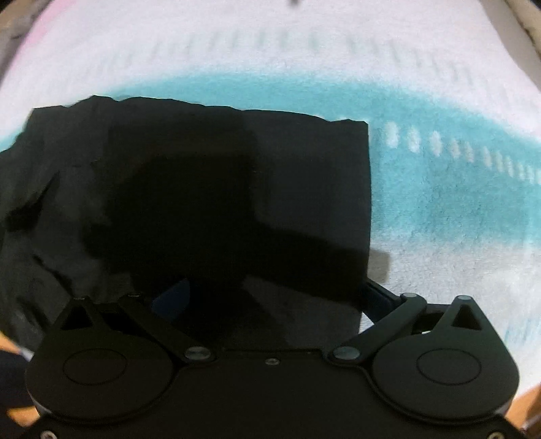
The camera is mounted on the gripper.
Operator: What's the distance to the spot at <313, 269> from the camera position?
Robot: Maybe 12.6 cm.
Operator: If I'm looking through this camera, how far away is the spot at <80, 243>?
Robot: 13.9 cm or so.
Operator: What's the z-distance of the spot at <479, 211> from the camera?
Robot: 14.3 cm.
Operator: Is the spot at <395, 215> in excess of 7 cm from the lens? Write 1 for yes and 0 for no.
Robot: 1
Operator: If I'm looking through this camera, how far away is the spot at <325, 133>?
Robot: Somewhere near 14.3 cm.
